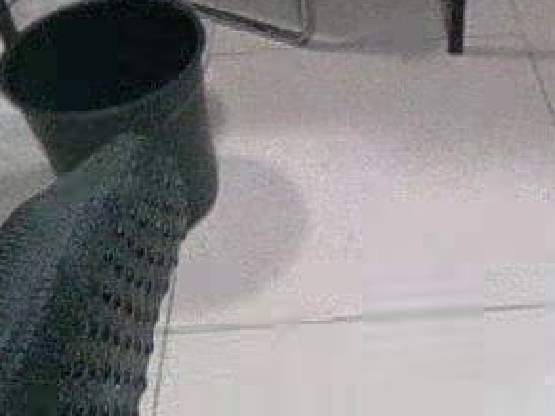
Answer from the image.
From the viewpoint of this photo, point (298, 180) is 111.5 centimetres away.
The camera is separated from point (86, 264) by 7.5 centimetres.
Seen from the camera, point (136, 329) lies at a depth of 9.0 centimetres.
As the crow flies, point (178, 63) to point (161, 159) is 96.5 centimetres.
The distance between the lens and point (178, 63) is 103.8 centimetres.
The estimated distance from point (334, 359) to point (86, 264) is 88.0 centimetres.
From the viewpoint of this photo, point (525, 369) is 89.3 centimetres away.
